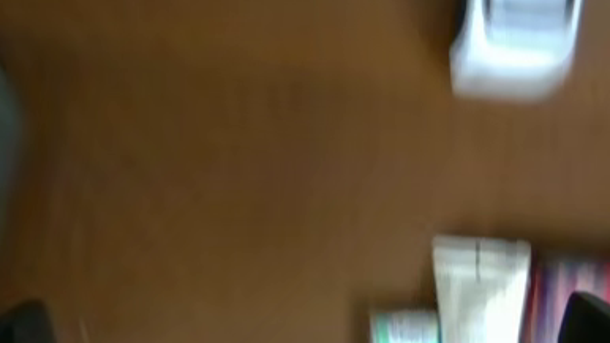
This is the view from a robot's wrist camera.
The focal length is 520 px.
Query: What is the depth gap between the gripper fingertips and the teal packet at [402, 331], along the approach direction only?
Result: Looking down the gripper's axis, the fingertips are behind the teal packet at [402, 331] by 8.8 in.
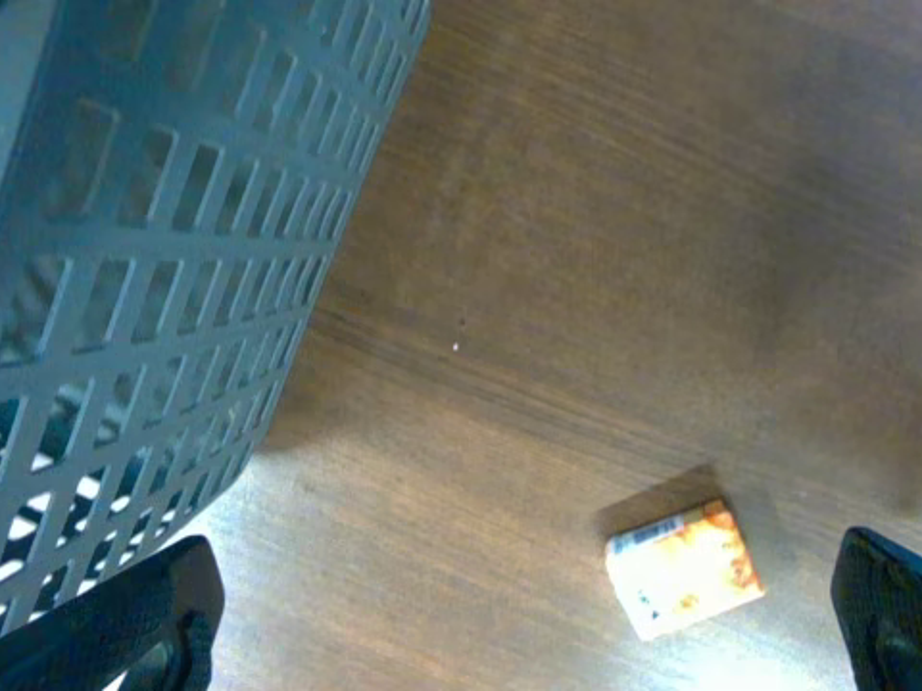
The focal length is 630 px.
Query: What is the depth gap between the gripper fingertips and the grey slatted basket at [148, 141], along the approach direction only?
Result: Looking down the gripper's axis, the fingertips are behind the grey slatted basket at [148, 141] by 3.5 in.
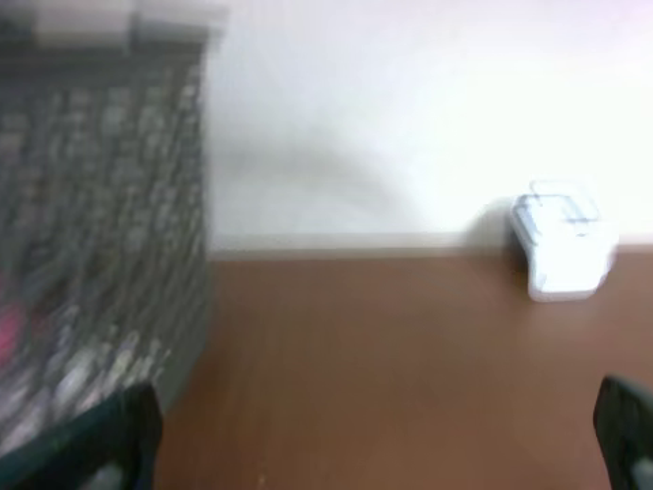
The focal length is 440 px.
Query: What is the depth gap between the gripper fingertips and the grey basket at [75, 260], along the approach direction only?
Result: Looking down the gripper's axis, the fingertips are behind the grey basket at [75, 260] by 4.4 in.
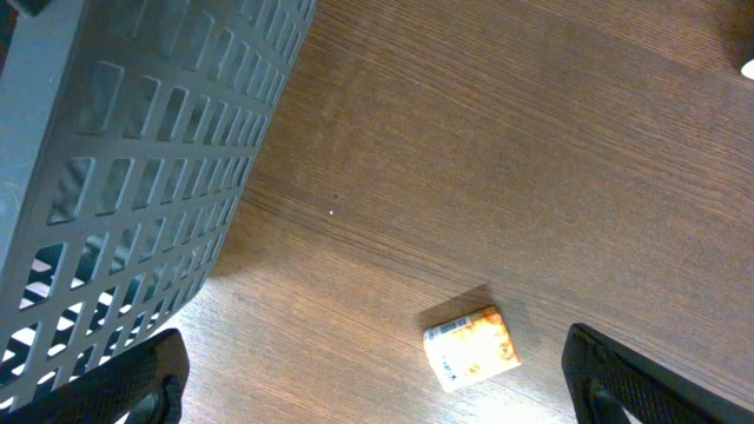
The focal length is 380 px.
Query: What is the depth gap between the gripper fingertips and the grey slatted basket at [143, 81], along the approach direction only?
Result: Looking down the gripper's axis, the fingertips are behind the grey slatted basket at [143, 81] by 3.5 in.
